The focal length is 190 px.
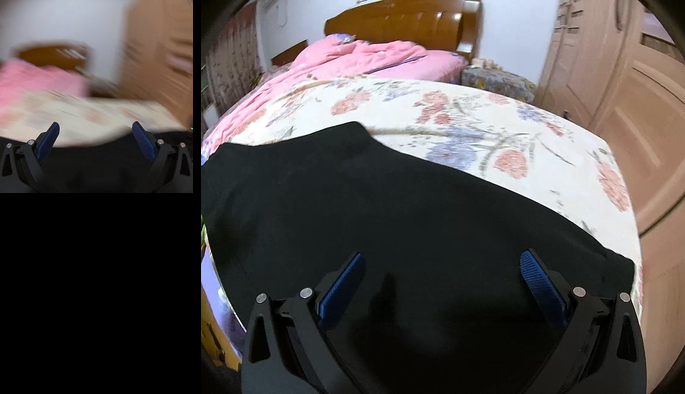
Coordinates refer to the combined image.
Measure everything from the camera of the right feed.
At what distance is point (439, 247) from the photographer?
144 millimetres

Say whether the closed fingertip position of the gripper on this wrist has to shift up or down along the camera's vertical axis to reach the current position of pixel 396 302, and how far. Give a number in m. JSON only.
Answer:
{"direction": "down", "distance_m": 0.037}

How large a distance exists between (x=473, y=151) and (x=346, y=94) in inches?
14.17

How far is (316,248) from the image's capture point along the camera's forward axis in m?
0.142

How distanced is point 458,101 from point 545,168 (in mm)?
208

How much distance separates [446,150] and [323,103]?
1.169 ft

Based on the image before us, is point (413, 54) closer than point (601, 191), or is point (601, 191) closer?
point (601, 191)

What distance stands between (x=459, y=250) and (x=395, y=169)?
0.103m

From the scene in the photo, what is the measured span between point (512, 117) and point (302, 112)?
48.0 cm

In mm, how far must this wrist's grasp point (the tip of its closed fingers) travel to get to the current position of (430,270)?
20

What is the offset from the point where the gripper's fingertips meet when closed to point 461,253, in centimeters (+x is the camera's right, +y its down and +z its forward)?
(1.2, 0.4, 1.1)

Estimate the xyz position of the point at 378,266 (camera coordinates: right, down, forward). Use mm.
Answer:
(-52, 51, 135)

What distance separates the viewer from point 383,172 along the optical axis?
182 millimetres

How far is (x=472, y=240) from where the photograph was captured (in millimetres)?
146

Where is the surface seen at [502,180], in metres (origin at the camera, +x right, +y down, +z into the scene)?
(0.069, -0.025, 0.218)

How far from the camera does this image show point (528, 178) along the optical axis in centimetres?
22.3

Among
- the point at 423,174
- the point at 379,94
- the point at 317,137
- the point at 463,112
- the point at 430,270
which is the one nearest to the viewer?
the point at 430,270

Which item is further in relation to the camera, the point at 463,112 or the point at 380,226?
the point at 463,112

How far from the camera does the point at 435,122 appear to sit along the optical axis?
27.8cm

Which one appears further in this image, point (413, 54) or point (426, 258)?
point (413, 54)

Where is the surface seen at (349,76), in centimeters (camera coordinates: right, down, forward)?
(-40.8, -53.3, 58.6)

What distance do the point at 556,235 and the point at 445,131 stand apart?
8.05 inches

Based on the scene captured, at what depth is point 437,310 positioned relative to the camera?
11.7 centimetres

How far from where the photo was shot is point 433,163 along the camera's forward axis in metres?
0.192

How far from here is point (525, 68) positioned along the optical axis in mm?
1226

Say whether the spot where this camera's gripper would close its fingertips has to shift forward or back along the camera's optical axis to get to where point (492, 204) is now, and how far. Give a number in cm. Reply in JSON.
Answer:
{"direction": "forward", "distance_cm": 3.6}

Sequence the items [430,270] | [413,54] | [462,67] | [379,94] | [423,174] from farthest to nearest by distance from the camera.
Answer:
1. [462,67]
2. [413,54]
3. [379,94]
4. [423,174]
5. [430,270]
